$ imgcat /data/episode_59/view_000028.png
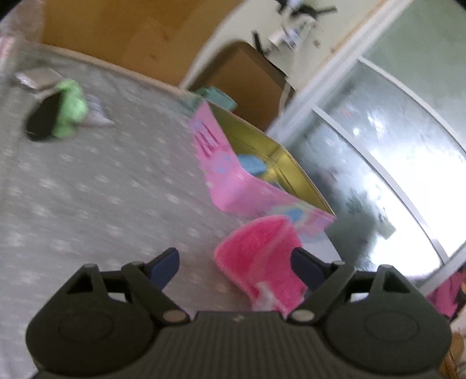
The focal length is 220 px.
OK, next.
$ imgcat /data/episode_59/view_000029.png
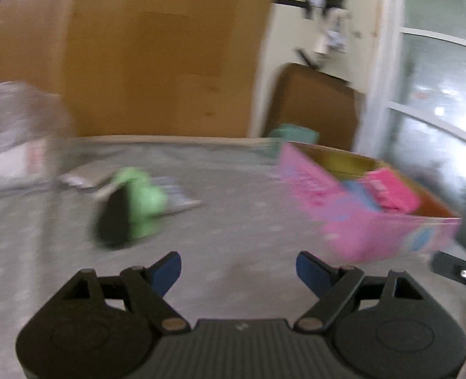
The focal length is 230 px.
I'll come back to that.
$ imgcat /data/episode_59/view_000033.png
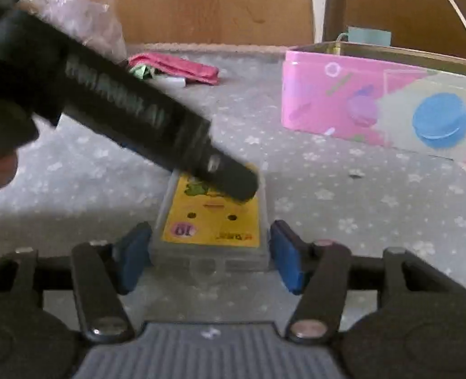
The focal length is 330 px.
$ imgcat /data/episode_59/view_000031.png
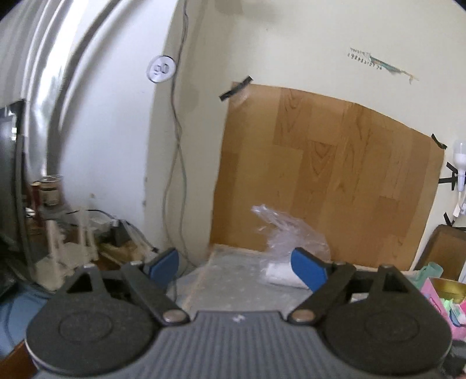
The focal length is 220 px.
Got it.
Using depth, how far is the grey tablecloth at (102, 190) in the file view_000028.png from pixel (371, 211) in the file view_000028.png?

65.7 cm

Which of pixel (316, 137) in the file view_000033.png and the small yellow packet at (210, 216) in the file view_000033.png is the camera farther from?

Pixel (316, 137) in the file view_000033.png

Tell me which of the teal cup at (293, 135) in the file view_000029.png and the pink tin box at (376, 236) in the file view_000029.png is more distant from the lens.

The teal cup

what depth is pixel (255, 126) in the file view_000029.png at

51.5 cm

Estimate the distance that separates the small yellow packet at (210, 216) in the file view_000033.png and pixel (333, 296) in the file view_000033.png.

7.9 cm

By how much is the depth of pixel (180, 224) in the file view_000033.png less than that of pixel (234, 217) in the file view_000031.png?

52.7 cm

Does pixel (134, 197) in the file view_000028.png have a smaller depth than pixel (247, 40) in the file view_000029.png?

Yes

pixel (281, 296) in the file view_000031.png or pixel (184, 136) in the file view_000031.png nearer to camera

Pixel (281, 296) in the file view_000031.png

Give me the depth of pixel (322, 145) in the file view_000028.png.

66.9 cm

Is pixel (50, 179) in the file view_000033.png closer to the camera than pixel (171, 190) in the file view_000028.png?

Yes

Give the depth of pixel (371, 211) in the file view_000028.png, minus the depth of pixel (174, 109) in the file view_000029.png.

13.5 cm

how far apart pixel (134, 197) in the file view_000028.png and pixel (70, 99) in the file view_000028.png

16.9 cm

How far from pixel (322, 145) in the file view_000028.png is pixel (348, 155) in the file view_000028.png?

9.5 cm

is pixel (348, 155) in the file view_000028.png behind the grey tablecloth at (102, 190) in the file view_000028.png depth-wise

Yes

